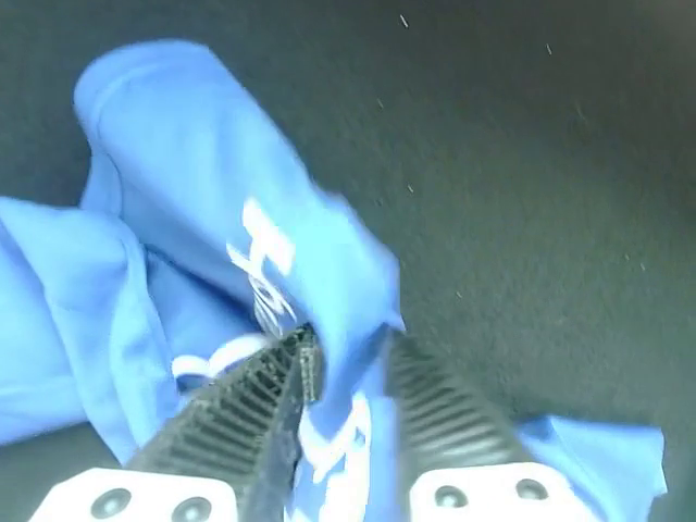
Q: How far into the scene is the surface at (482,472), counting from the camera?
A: Around 7.9 cm.
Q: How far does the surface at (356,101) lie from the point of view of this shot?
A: Around 23.1 cm.
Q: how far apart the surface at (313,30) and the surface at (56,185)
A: Around 13.5 cm.
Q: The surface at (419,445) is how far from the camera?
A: Around 8.8 cm.
